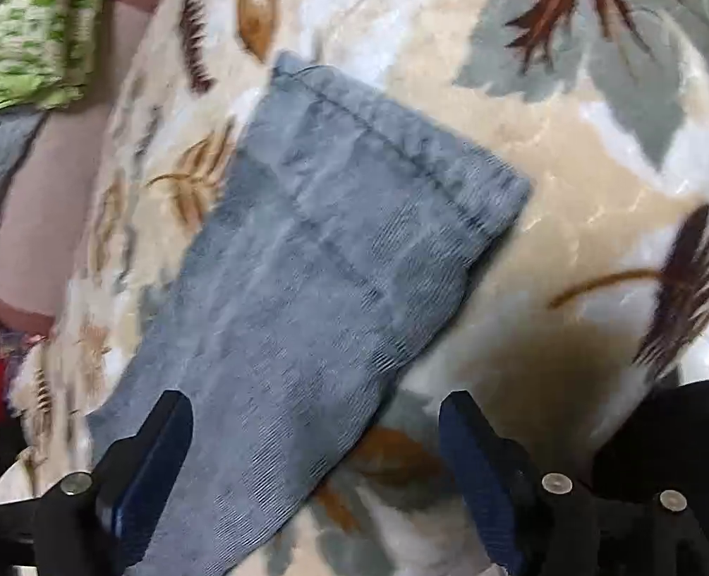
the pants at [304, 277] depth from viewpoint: 18.9 centimetres
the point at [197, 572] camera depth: 22.7 centimetres
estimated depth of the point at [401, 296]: 15.7 centimetres
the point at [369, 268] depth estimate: 16.6 centimetres
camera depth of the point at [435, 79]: 16.2 centimetres
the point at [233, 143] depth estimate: 28.0 centimetres
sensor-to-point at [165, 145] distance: 36.2 centimetres
